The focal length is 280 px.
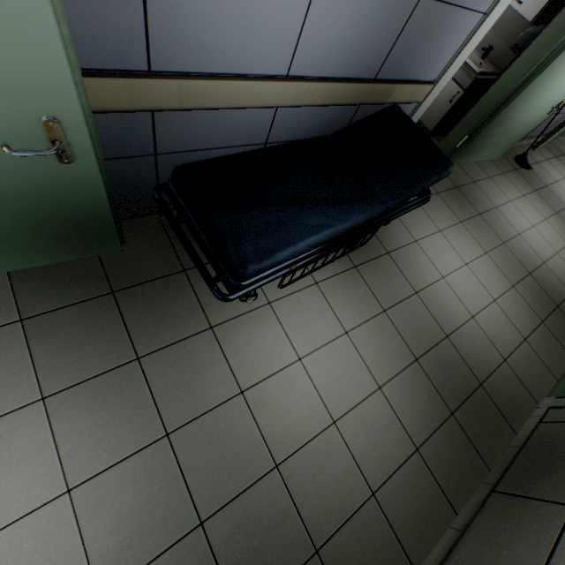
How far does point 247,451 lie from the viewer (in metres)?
1.78

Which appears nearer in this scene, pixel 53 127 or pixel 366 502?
pixel 53 127

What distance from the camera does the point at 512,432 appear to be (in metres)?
2.50

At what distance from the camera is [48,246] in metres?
1.72

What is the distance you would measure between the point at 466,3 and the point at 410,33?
0.45 meters

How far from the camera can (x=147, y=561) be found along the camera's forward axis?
1430mm

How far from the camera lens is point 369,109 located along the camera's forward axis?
2418 millimetres

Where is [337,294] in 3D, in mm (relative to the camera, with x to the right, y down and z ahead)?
(499, 108, 2553)

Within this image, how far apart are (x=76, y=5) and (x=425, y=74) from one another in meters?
2.48

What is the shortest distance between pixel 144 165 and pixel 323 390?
1980 millimetres

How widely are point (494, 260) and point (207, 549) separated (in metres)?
4.10

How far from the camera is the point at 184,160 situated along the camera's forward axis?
1916 millimetres

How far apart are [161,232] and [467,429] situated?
3002mm

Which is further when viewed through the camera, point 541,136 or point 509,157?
point 541,136

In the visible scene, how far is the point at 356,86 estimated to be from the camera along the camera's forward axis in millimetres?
2029

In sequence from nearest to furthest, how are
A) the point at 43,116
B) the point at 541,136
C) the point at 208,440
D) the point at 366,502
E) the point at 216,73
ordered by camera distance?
the point at 43,116 → the point at 216,73 → the point at 208,440 → the point at 366,502 → the point at 541,136

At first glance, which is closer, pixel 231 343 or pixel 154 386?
pixel 154 386

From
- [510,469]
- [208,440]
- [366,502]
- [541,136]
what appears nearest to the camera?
[208,440]

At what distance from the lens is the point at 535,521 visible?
170 centimetres

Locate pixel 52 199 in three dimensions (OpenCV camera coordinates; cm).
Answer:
(-118, -43, 145)

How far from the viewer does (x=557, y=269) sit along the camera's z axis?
398 centimetres

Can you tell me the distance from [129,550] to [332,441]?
50.0 inches

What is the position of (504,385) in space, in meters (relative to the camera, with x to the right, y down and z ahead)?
(2.13, 0.99, 2.71)
